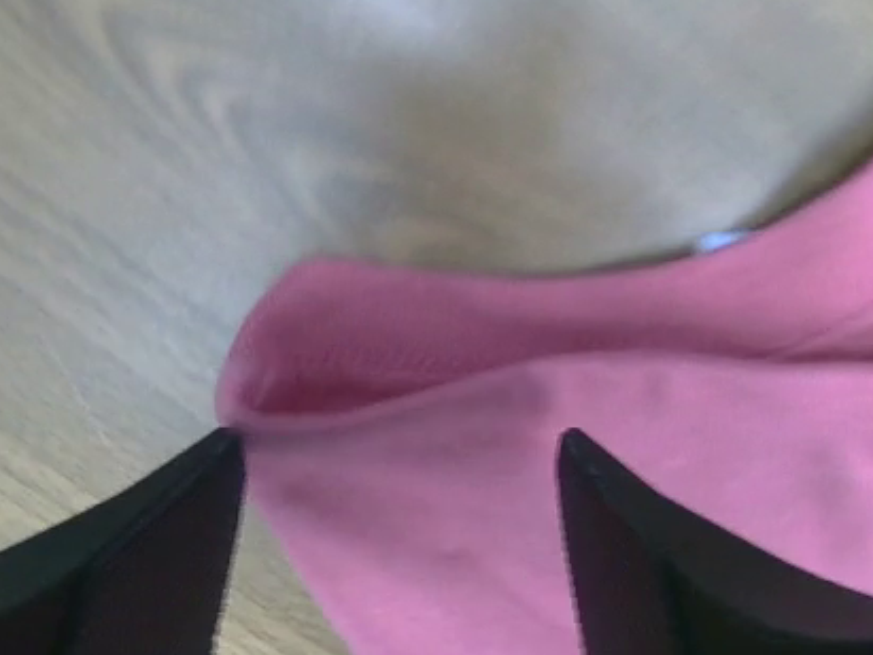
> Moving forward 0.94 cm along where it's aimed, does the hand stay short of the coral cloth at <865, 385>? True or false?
True.
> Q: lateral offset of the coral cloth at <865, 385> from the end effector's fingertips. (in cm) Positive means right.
9.7
